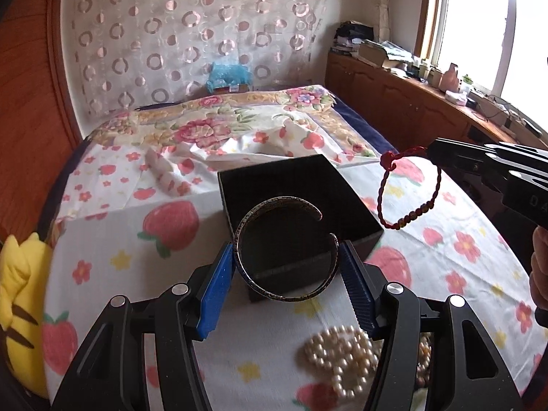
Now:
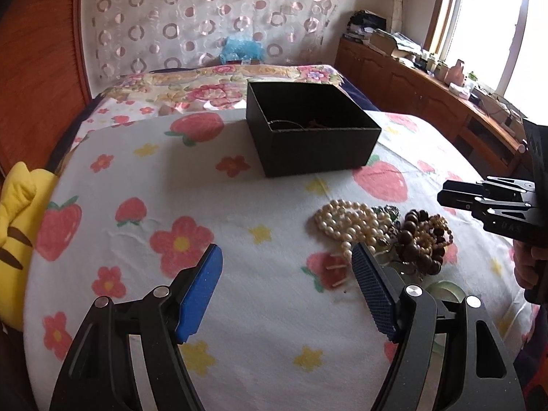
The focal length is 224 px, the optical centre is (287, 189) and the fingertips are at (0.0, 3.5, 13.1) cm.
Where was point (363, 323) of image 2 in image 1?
out of view
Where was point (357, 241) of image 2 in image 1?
[349, 369]
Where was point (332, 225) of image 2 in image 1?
[323, 356]
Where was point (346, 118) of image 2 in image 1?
[340, 210]
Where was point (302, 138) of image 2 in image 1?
[286, 273]
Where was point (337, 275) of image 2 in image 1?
[328, 404]
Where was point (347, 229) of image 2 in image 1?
[339, 360]
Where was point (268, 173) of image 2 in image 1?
[252, 297]
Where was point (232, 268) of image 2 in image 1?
[226, 404]
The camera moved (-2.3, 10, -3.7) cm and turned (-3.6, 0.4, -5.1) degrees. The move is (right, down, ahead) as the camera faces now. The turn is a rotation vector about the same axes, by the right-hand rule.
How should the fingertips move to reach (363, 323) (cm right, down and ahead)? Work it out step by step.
Match in image 1: out of view, so can't triangulate
Depth by eye ≈ 13.9 cm
Right of the camera ≈ 5.6 cm
Down from the camera ≈ 10.1 cm
Offset = (right, down, depth) − fingertips = (5.6, 10.1, 13.9) − (0.0, 3.5, 13.1) = (5.6, 6.6, 0.8) cm
Would closing now pinch that exact spot? no
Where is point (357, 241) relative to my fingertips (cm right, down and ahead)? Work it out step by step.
Match in image 1: (349, 369)
Lens distortion: too large to triangulate
Depth by eye ≈ 17.8 cm
Right of the camera ≈ 5.9 cm
Down from the camera ≈ 4.4 cm
Offset = (right, down, depth) − fingertips = (5.9, 4.4, 17.8) − (0.0, 3.5, 13.1) = (5.9, 0.9, 4.7) cm
Would closing now pinch that exact spot? no
